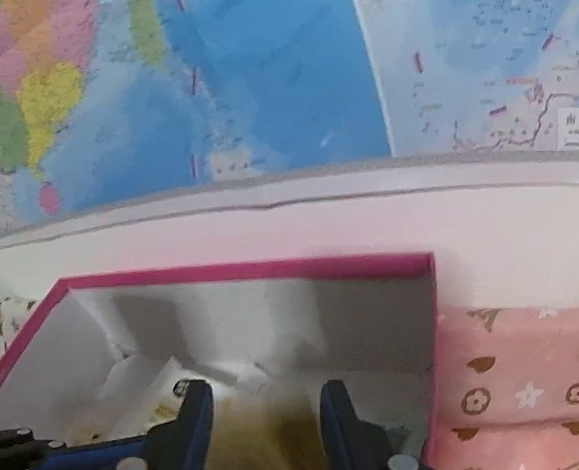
Operator: Estimate the distance from the camera to the box located at x=255, y=268.
Robot: approximately 0.223 m
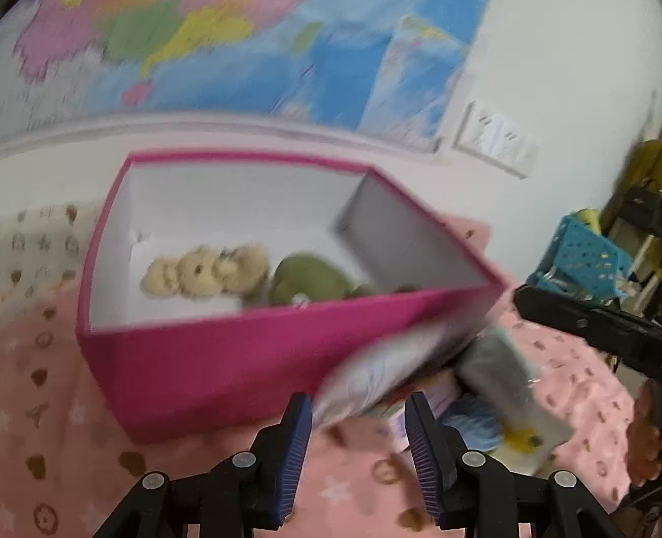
Operator: Estimate the distance from the camera to the surface at x=512, y=320.
Robot: approximately 0.392 m
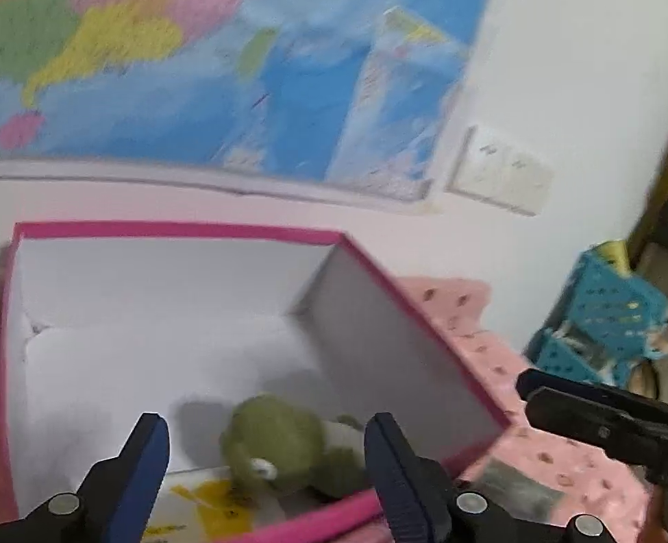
Operator: Estimate the distance from the camera to the green plush turtle located at x=285, y=448.
Robot: approximately 0.234 m
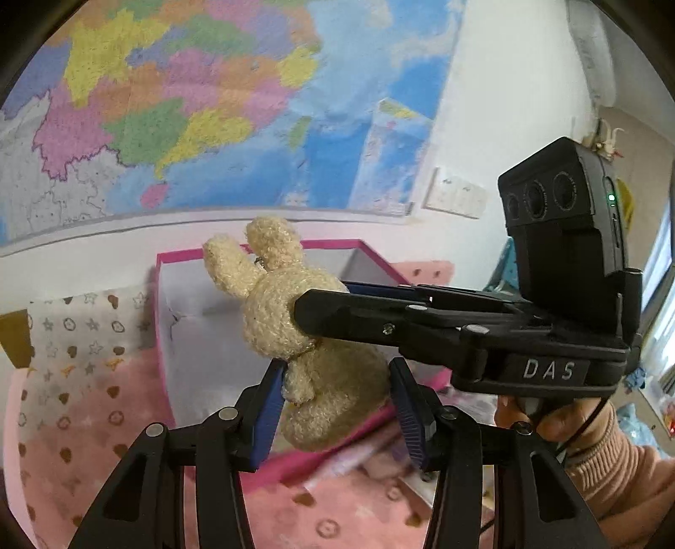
Operator: Estimate the distance from the camera to the rabbit located at x=333, y=393.
Robot: approximately 0.111 m
